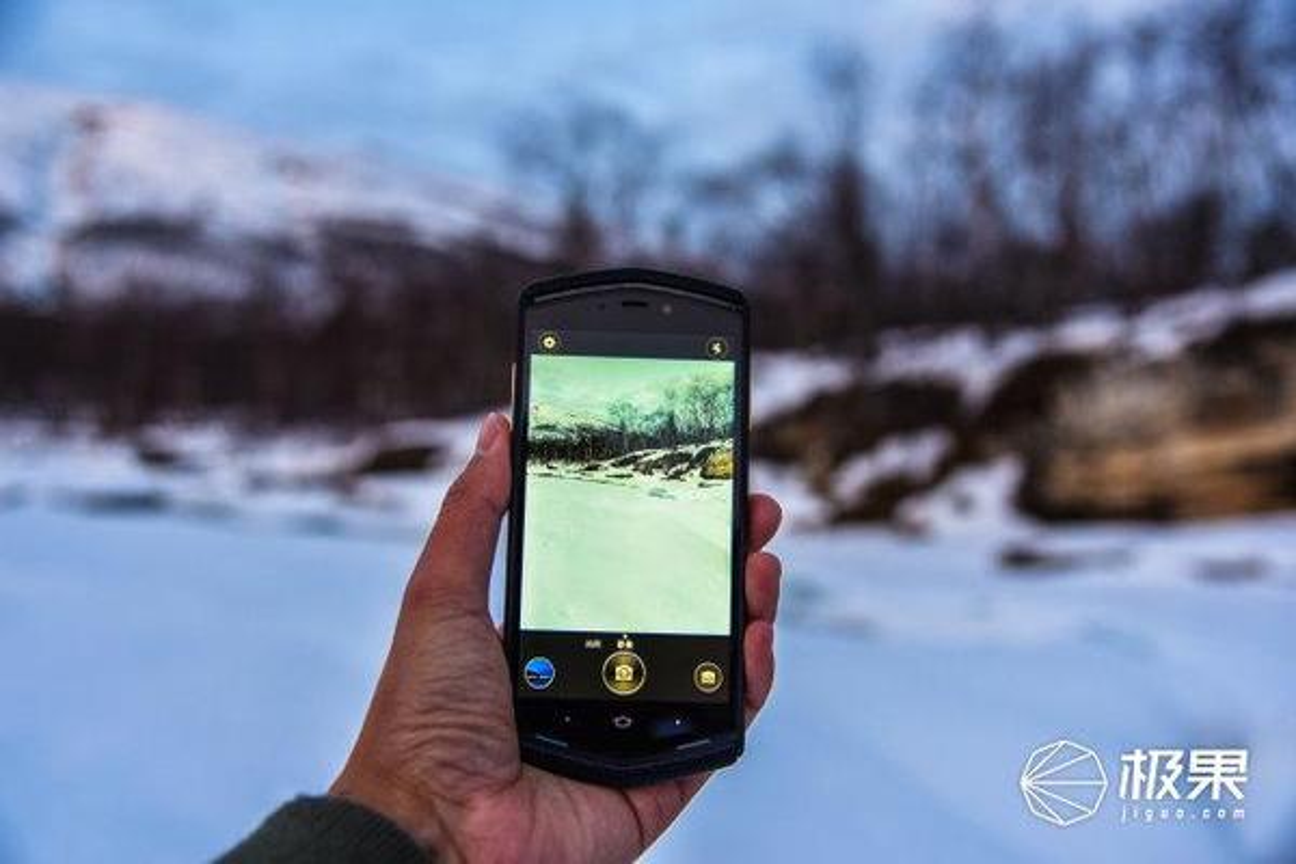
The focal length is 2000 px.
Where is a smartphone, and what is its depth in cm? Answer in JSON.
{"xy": [627, 525], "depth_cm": 60.2}
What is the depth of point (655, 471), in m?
0.60
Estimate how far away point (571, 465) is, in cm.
59.4
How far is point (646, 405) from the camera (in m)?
0.60
